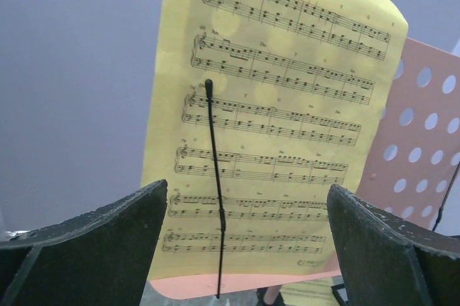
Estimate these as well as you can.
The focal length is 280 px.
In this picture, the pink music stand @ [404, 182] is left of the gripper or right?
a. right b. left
a. right
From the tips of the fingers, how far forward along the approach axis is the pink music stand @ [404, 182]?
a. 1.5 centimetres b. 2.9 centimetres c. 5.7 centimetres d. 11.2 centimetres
d. 11.2 centimetres
